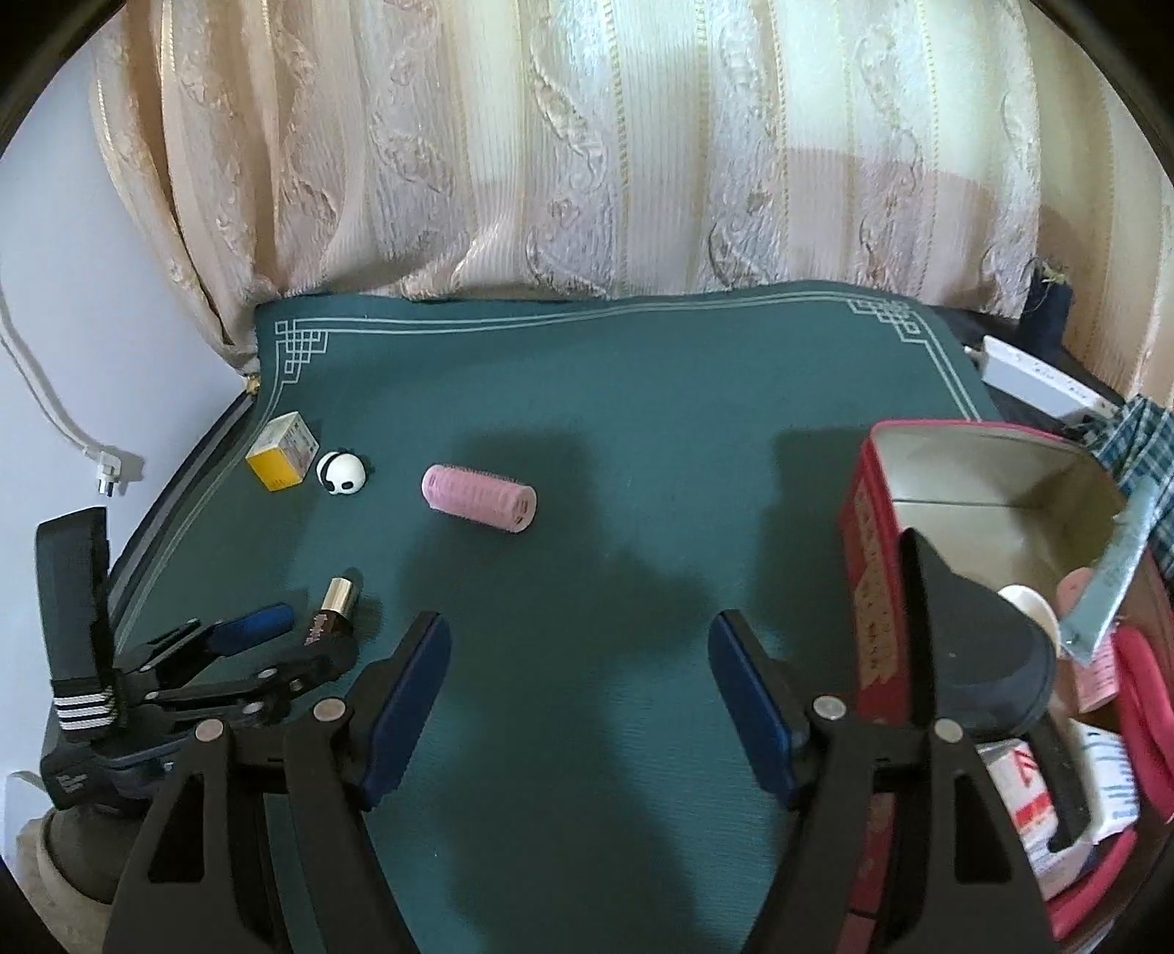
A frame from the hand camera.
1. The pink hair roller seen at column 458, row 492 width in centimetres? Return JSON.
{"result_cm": 2.8}
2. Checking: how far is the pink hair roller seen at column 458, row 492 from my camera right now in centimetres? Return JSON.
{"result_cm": 25.4}
